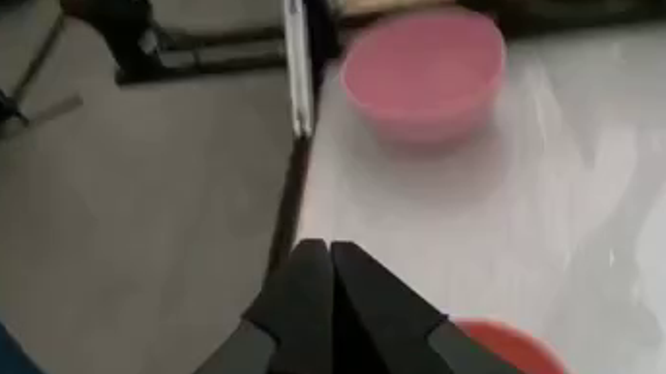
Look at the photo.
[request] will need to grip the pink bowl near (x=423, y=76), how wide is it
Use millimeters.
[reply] 144 millimeters
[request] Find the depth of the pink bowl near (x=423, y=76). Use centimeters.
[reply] 61 centimeters
